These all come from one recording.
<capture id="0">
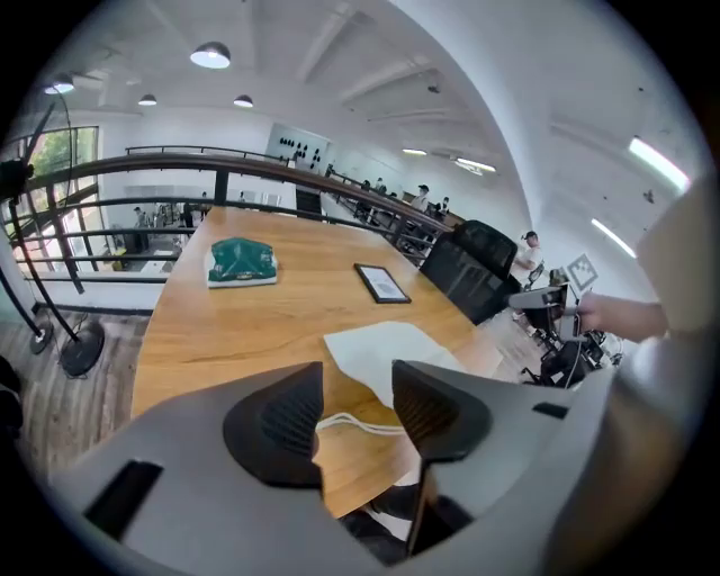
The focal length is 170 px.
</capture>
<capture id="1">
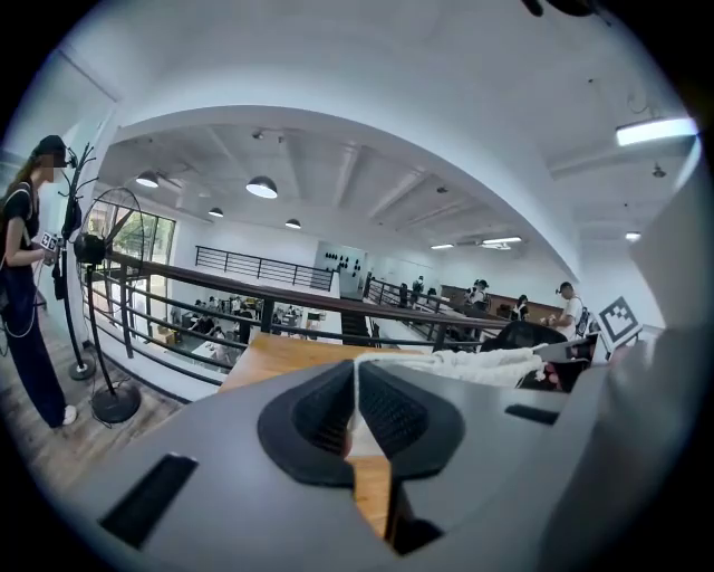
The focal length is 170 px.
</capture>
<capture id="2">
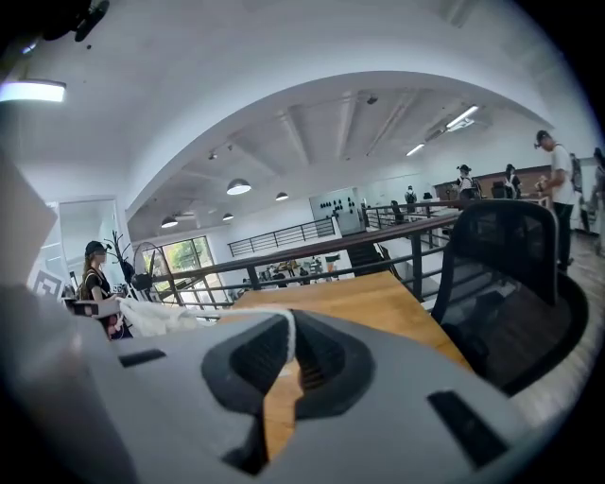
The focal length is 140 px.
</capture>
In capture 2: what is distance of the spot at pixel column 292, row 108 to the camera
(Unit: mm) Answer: I'd say 2472 mm.
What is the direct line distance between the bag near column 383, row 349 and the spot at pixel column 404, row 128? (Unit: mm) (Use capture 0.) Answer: About 6709 mm, straight-line.
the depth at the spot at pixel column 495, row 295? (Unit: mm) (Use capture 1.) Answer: The depth is 4493 mm.
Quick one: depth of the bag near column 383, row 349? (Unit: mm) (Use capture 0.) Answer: 354 mm, roughly.
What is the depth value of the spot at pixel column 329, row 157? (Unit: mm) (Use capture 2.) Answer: 5272 mm or so.
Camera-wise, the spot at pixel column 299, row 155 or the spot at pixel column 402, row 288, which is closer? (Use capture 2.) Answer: Pretty sure it's the spot at pixel column 402, row 288.
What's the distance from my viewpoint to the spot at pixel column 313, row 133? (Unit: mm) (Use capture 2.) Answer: The spot at pixel column 313, row 133 sits about 3599 mm away.
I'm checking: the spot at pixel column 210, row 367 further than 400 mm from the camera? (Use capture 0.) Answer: nope
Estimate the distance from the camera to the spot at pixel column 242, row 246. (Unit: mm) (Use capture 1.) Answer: That's 5577 mm.
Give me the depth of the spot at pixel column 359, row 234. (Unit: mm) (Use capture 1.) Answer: 6398 mm or so.
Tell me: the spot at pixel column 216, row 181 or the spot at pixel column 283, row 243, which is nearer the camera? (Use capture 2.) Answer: Pretty sure it's the spot at pixel column 216, row 181.
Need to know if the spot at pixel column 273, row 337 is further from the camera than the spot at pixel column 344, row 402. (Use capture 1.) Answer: yep
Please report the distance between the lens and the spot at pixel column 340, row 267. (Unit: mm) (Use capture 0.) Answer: That's 602 mm.
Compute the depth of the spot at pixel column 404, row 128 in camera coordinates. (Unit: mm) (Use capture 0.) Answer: Somewhere near 4338 mm.
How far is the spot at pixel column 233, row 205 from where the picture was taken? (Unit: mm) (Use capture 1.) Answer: The spot at pixel column 233, row 205 sits about 5037 mm away.
